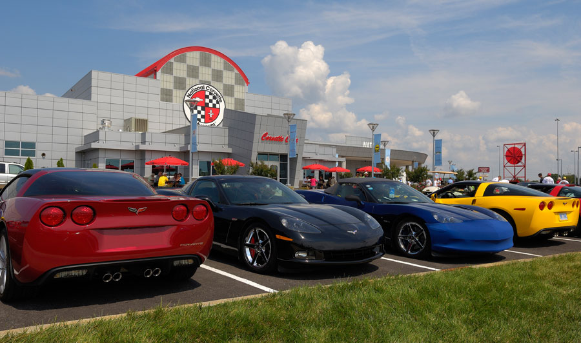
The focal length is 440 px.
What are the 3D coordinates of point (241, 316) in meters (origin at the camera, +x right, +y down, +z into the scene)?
(-0.37, 1.10, 3.36)

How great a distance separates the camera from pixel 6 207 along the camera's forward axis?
422 centimetres

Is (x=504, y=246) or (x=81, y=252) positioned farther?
(x=504, y=246)

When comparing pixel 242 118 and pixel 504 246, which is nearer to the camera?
pixel 504 246

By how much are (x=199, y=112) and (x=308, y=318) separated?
4440 centimetres

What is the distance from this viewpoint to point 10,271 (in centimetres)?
385

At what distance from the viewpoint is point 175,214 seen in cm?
422

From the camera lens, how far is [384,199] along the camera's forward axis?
783 centimetres

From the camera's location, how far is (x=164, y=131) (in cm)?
4528

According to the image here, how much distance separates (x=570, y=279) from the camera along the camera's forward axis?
5078 mm

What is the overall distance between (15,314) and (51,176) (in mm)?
1441

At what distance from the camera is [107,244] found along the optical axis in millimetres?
3770

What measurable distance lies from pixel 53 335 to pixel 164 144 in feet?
118

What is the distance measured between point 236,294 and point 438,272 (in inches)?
97.5

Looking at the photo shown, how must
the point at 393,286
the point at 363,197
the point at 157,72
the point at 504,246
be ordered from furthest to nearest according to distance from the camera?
the point at 157,72 > the point at 363,197 > the point at 504,246 > the point at 393,286

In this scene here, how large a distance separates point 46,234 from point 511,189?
841 centimetres

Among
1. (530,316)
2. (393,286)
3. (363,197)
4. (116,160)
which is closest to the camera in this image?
(530,316)

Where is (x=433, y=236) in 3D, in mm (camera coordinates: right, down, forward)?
(2123, 973, 6598)

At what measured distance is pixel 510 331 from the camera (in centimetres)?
335

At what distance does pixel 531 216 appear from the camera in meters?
8.38

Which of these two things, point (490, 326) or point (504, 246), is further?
point (504, 246)

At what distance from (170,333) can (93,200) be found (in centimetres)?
144

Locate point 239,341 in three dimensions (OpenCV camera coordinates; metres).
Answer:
(-0.34, 1.13, 2.95)
